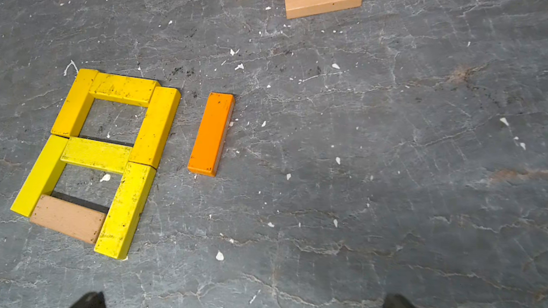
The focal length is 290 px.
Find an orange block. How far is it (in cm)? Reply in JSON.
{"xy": [203, 162], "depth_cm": 29.7}
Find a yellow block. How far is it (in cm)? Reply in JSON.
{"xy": [114, 239], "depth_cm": 28.4}
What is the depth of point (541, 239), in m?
0.23
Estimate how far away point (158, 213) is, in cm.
30.0
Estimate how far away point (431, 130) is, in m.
0.28
